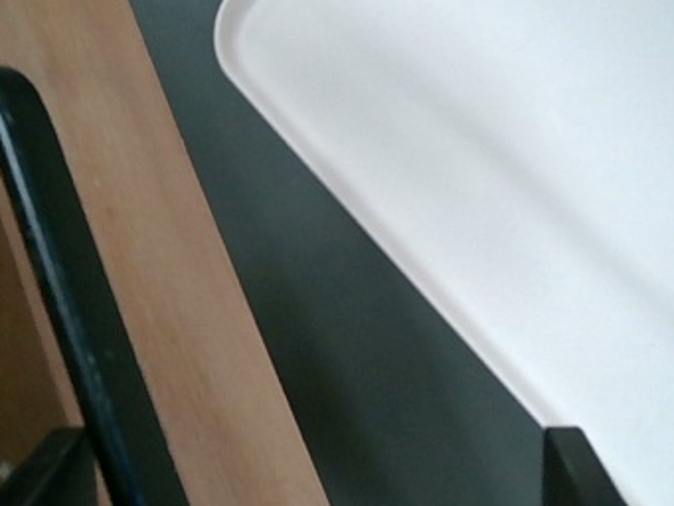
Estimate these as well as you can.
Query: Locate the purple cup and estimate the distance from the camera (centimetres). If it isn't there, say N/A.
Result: N/A
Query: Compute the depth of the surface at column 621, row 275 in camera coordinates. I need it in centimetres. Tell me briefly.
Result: That's 35.1 centimetres.
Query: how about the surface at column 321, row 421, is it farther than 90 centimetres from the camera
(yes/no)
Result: no
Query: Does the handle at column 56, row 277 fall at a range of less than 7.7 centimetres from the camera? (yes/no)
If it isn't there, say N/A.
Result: no
